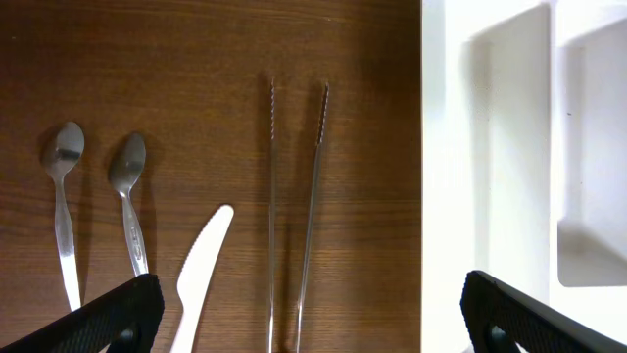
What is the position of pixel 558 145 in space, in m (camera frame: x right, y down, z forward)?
(0.204, -0.026, 0.262)

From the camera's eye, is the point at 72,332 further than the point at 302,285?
No

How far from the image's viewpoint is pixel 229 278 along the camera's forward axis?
240 mm

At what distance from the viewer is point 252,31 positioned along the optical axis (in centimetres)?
24.4

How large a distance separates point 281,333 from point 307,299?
3.2 cm

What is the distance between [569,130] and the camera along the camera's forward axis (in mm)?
262

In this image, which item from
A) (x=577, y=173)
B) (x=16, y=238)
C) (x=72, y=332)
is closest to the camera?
(x=72, y=332)

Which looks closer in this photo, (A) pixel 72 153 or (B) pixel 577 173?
(A) pixel 72 153

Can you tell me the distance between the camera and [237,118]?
0.795ft

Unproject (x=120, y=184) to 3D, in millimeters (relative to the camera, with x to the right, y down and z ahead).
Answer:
(-143, 6, 233)

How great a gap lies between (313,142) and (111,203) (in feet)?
0.51

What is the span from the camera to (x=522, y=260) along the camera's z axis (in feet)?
0.75

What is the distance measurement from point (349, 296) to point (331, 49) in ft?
0.64

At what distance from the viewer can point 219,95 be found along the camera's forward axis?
241 mm

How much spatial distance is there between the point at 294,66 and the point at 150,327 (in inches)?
8.09

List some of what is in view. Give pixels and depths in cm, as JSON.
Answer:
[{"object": "white plastic knife", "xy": [201, 265], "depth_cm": 23.8}]

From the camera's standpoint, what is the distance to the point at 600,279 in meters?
0.22

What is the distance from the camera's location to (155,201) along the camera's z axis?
0.775 ft
